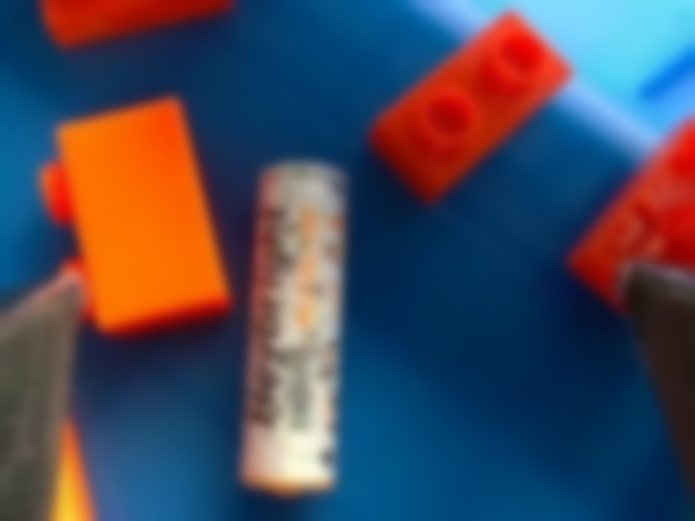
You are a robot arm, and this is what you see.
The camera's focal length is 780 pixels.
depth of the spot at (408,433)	0.128 metres
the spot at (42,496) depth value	0.080 metres
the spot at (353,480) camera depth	0.125 metres
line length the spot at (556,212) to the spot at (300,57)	0.053 metres
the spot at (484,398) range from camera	0.131 metres
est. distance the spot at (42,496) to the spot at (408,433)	0.064 metres
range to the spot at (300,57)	0.139 metres
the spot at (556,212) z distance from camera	0.139 metres
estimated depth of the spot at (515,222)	0.138 metres
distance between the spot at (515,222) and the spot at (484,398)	0.031 metres
